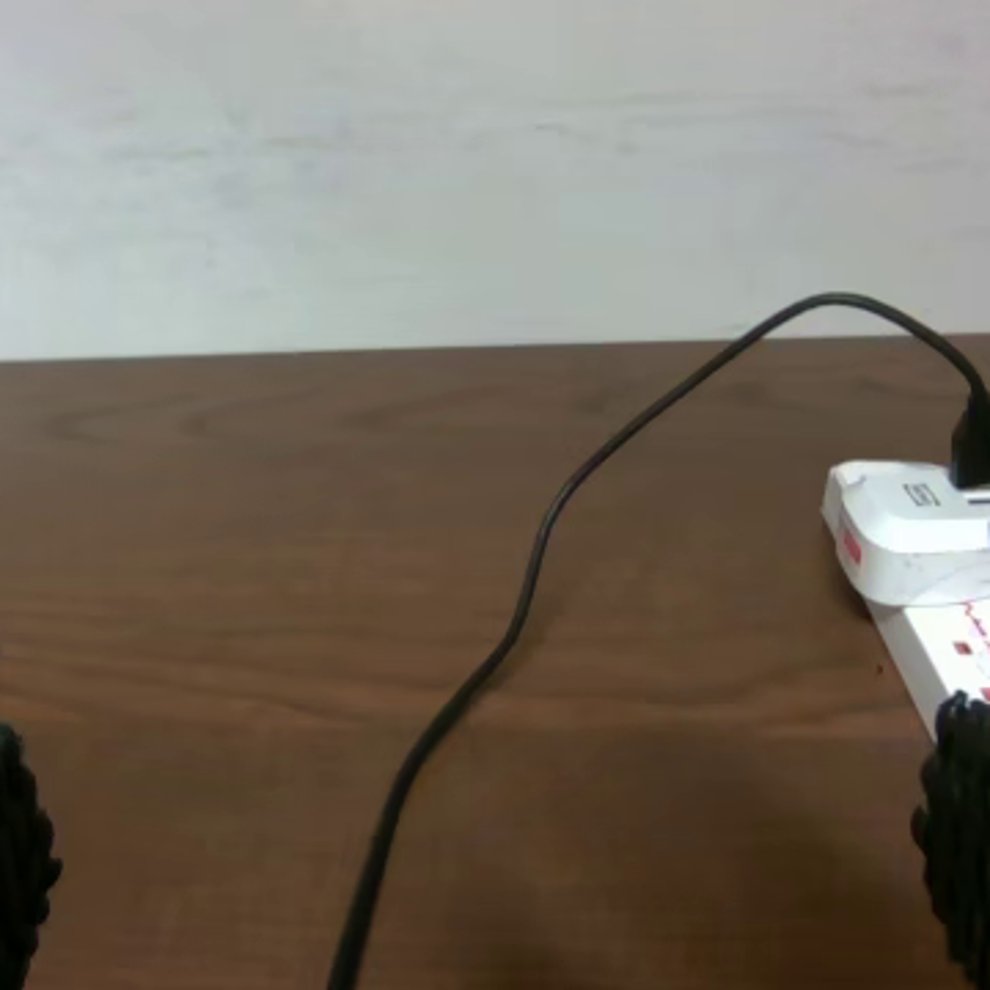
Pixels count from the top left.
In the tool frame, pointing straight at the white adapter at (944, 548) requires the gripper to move down.
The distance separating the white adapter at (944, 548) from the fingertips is 27.3 cm.
